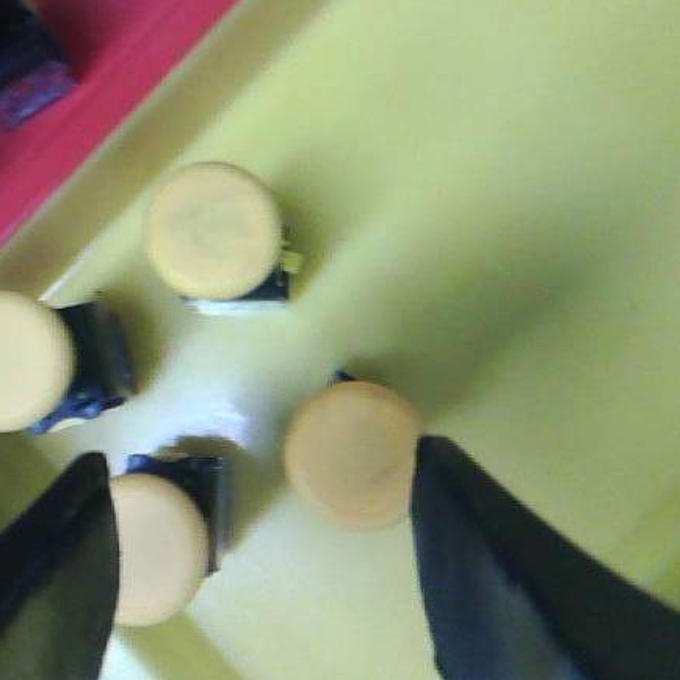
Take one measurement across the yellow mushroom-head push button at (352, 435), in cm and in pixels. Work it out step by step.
Real size ≈ 3.7 cm
Edges: (338, 524), (361, 383)
Apparent size = √((361 - 338)² + (524 - 383)²) = 143 px
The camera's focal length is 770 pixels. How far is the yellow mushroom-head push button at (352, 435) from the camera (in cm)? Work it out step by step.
Depth = focal length · real size / apparent size = 770 · 3.7 / 143 = 19.9 cm
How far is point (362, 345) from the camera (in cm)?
27.3
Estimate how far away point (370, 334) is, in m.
0.273
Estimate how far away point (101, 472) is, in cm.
10.5
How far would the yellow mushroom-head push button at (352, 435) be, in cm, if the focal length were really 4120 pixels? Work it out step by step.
Depth = focal length · real size / apparent size = 4120 · 3.7 / 143 = 106.6 cm
